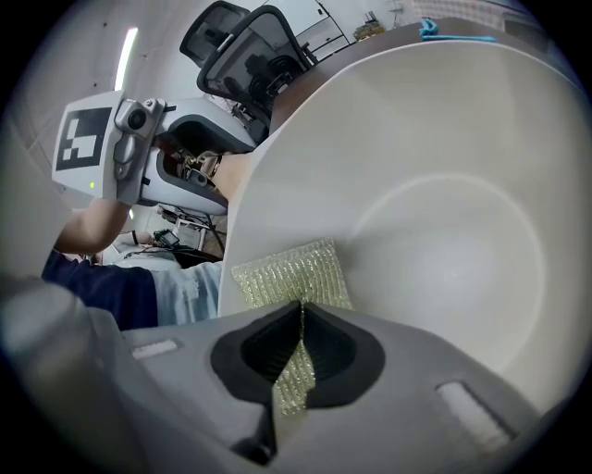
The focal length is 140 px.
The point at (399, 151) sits 10.1 cm from the camera.
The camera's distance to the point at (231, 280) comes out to 11.1 cm.
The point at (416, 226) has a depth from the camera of 9.8 cm.
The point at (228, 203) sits 12.0 cm from the camera.
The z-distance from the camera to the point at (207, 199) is 11.2 cm.
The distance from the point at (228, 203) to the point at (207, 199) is 1.9 cm.
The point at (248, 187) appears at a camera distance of 10.4 cm.
